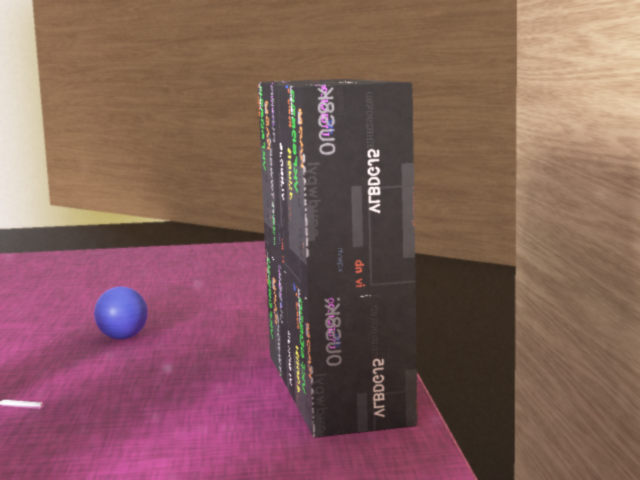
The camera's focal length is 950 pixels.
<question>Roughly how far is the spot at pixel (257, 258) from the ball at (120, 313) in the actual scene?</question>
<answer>31.3 centimetres.</answer>
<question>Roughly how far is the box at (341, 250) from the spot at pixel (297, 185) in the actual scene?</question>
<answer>4.3 centimetres.</answer>
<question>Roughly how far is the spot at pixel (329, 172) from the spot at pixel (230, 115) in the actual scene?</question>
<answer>414.0 centimetres.</answer>
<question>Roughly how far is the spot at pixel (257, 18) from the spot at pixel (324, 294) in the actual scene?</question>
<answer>399.6 centimetres.</answer>
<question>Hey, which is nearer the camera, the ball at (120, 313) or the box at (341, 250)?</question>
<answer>The box.</answer>
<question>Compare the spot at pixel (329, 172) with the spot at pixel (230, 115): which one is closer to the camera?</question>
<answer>The spot at pixel (329, 172).</answer>
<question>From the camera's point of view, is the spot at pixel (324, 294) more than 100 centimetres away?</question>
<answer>Nope.</answer>
